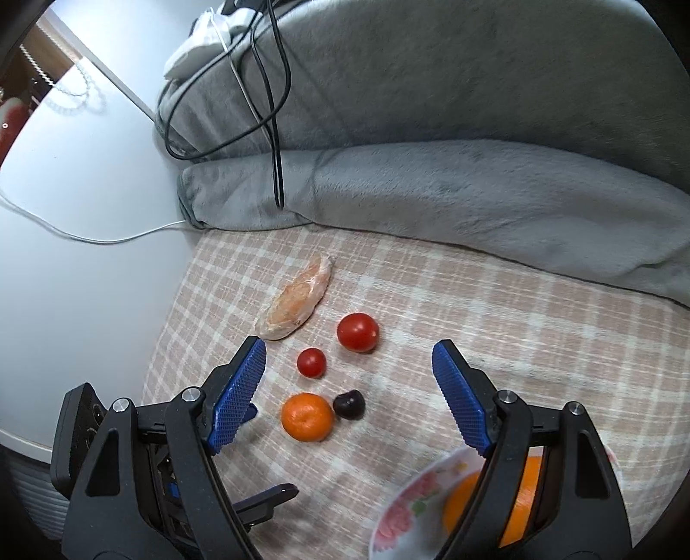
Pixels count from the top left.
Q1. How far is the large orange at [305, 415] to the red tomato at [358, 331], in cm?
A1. 7.4 centimetres.

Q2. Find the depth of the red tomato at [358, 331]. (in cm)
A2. 18.9 centimetres.

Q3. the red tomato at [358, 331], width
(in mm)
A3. 31 millimetres.

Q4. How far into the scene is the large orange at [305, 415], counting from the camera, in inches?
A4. 6.8 inches.

